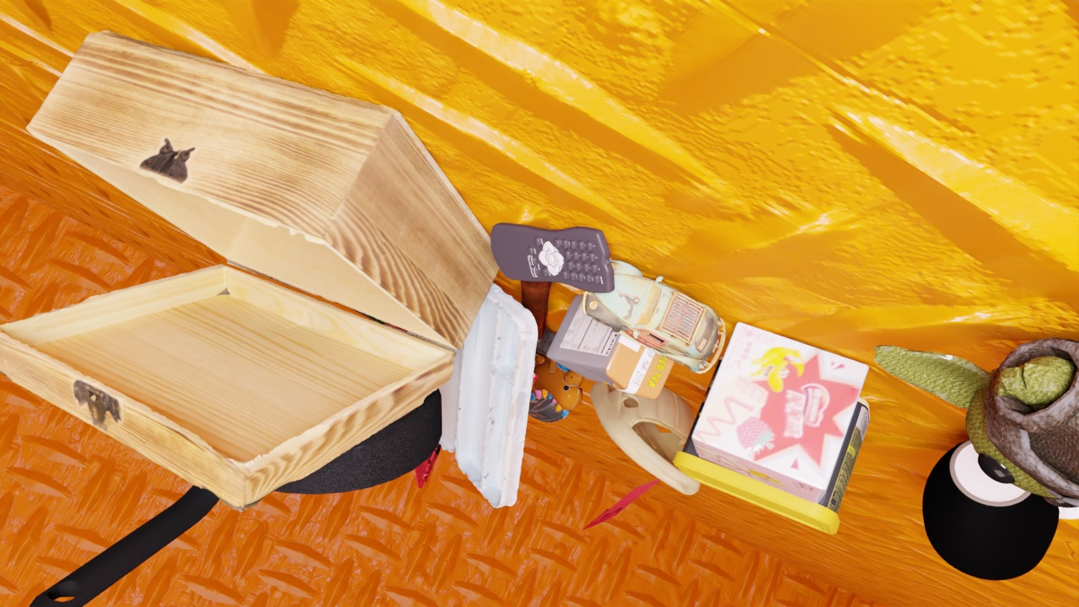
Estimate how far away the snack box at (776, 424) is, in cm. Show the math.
Edge pixels: (709, 387), (847, 435)
Actual span ≈ 10.6 cm
Apparent span = sqrt((847 - 709)^2 + (435 - 387)^2) = 146 px
Focal length ≈ 770 px
Distance from the camera = focal length * actual span / apparent span = 770 * 10.6 / 146 = 55.9 cm
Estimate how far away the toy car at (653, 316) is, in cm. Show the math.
Edge pixels: (586, 292), (716, 362)
Actual span ≈ 10.2 cm
Apparent span = sqrt((716 - 586)^2 + (362 - 292)^2) = 148 px
Distance from the camera = focal length * actual span / apparent span = 770 * 10.2 / 148 = 53.1 cm
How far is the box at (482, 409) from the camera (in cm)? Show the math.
Edge pixels: (499, 286), (472, 483)
Actual span ≈ 18.9 cm
Apparent span = sqrt((499 - 472)^2 + (483 - 286)^2) = 199 px
Distance from the camera = focal length * actual span / apparent span = 770 * 18.9 / 199 = 73.1 cm
